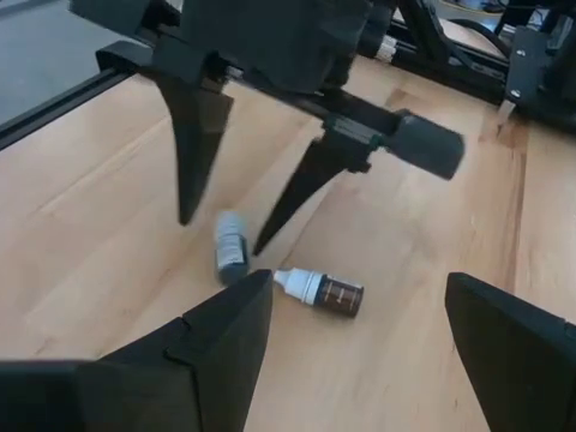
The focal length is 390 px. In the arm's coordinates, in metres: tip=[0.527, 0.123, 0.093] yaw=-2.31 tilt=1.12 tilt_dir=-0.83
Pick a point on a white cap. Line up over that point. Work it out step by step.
White cap: pixel (300, 281)
Going straight down, the gripper lands at: (313, 403)
Gap right in the picture ≈ -0.012 m
Gap up in the picture ≈ 0.057 m
Picture right, in the arm's axes = (cos(yaw), sin(yaw)) = (cos(-2.31), sin(-2.31)) = (-0.674, -0.739)
Picture up, in the arm's axes = (-sin(yaw), cos(yaw)) = (0.739, -0.674)
Move = gap right × picture right + gap up × picture up = -0.012 × (-0.674, -0.739) + 0.057 × (0.739, -0.674) = (0.050, -0.030) m
Target = tip + move = (0.527, 0.123) + (0.050, -0.030) = (0.577, 0.093) m
Distance to move = √(0.050² + (-0.030)²) = 0.058 m
Lined up before the move (within 0.02 m)? 0.058 ≥ 0.02, so no
